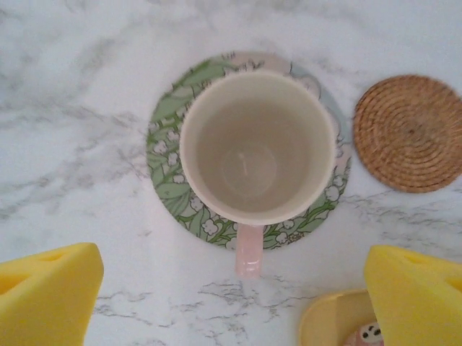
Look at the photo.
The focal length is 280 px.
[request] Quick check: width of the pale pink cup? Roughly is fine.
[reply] Close to 8 cm.
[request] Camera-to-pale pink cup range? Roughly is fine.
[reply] About 25 cm.
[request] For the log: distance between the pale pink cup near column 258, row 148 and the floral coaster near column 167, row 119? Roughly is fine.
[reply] About 9 cm, straight-line.
